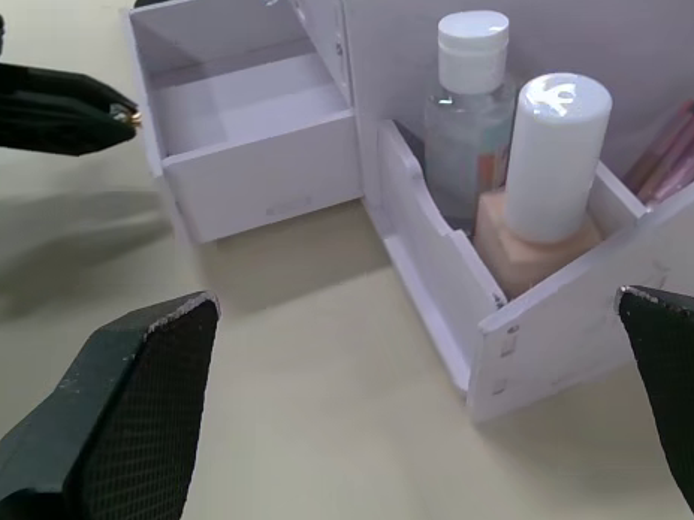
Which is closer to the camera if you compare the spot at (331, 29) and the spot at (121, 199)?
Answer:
The spot at (331, 29).
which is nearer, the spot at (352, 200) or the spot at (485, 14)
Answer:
The spot at (485, 14).
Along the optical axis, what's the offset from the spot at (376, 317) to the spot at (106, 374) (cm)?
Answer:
-19.0 centimeters.
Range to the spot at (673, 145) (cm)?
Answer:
26.6 centimeters.
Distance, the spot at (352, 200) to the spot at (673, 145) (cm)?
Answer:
15.5 centimeters.
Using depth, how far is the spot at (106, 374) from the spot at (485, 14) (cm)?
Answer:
17.0 centimeters.
